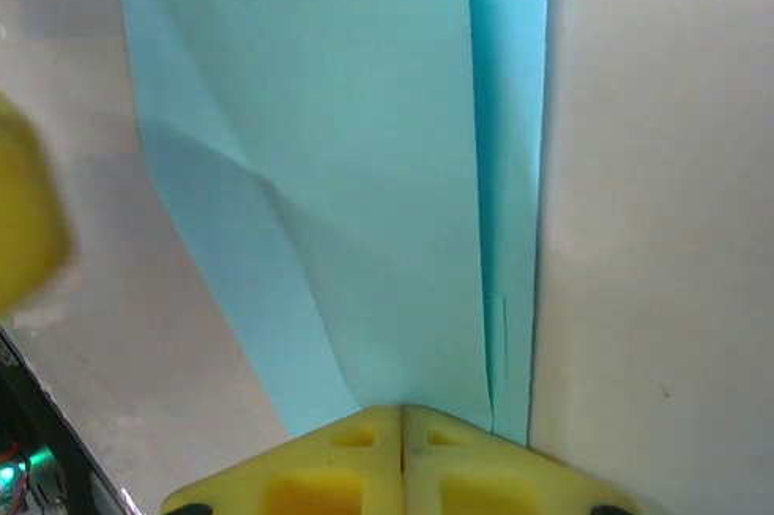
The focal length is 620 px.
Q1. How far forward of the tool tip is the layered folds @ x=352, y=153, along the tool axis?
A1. 0.5 in

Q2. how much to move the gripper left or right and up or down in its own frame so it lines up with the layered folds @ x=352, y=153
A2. 0.3 in left, then 1.6 in up

